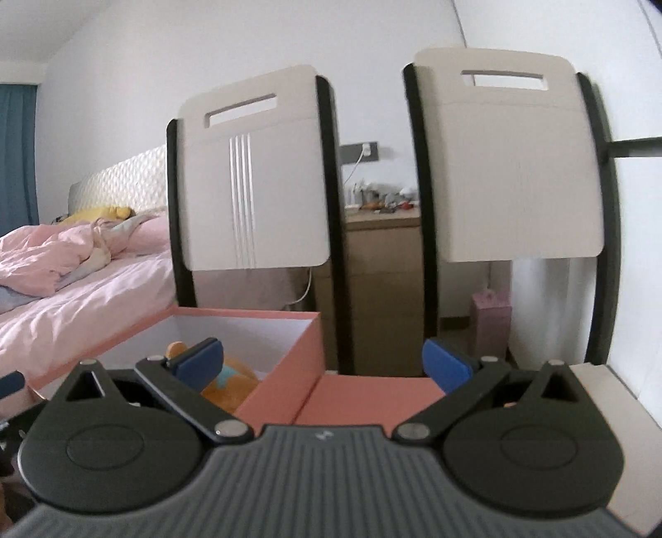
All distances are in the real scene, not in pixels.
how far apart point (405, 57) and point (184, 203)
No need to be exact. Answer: ~1146 millimetres
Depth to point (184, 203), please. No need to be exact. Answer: ~534 millimetres
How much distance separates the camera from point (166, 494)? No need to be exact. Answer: ~36 millimetres
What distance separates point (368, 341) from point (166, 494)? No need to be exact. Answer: ~999 millimetres
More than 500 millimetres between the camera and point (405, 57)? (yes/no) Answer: yes
